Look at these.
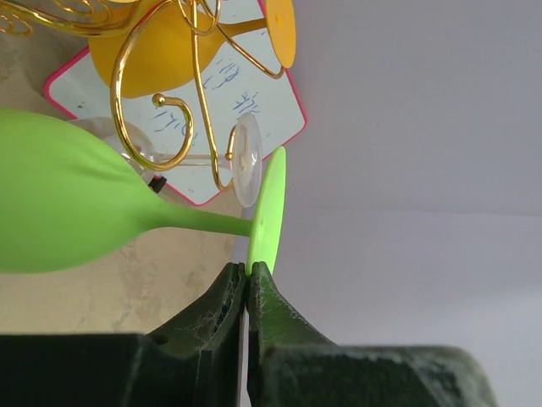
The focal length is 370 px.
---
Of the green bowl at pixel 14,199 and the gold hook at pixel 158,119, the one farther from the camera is the gold hook.
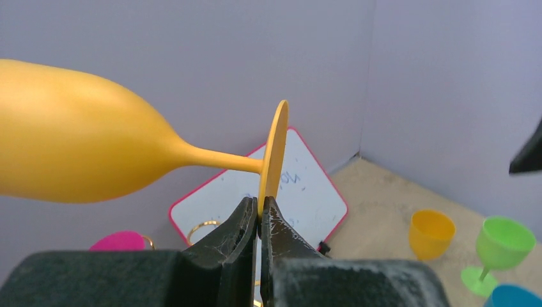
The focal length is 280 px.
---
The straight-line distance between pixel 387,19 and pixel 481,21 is 9.8 inches.
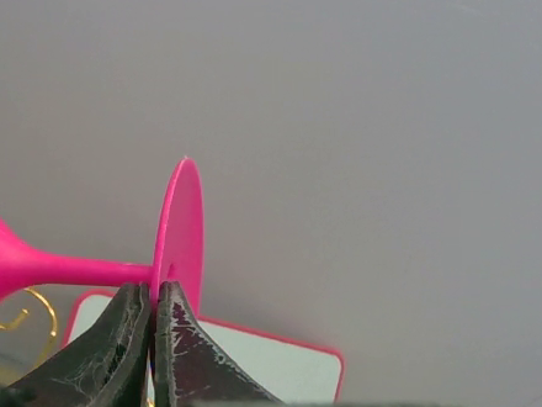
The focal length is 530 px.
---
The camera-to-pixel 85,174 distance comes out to 22.1 inches.
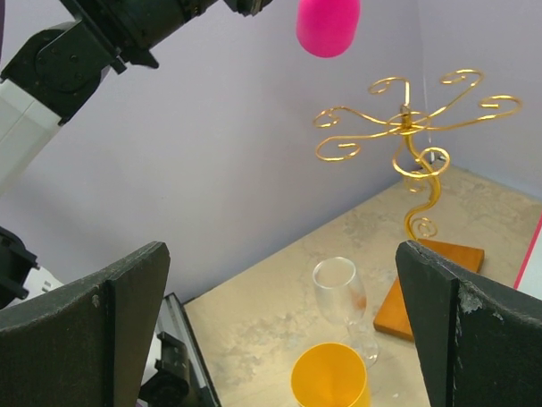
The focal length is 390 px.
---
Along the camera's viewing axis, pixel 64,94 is 12.8 inches out.
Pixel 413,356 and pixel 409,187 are 17.6 inches apart.
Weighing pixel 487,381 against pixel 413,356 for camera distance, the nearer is pixel 487,381.
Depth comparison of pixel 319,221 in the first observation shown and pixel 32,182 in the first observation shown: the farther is pixel 319,221 in the first observation shown.
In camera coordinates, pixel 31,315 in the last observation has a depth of 3.1 inches.
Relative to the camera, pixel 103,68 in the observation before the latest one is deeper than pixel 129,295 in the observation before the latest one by 14.9 inches.
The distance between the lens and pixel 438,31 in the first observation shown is 22.0 inches.
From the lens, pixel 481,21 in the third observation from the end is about 25.9 inches away.
